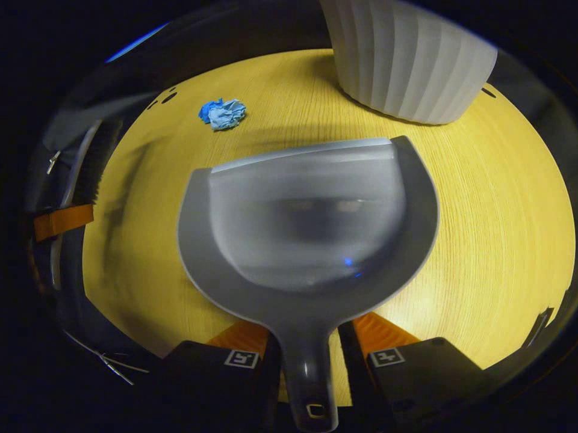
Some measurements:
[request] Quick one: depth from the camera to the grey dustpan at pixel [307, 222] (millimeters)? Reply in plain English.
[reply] The grey dustpan at pixel [307, 222] lies at roughly 151 mm from the camera.
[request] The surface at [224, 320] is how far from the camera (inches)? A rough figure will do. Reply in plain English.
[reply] From where the picture was taken, the surface at [224, 320] is about 6 in away.
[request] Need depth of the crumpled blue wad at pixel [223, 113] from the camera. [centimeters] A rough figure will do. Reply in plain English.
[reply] The crumpled blue wad at pixel [223, 113] appears at a camera distance of 20 cm.
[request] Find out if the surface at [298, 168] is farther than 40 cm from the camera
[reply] Nope
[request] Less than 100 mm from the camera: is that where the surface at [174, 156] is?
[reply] Nope
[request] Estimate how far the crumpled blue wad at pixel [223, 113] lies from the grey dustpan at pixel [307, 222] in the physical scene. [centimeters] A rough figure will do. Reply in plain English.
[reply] Going straight from the grey dustpan at pixel [307, 222] to the crumpled blue wad at pixel [223, 113] covers 18 cm.
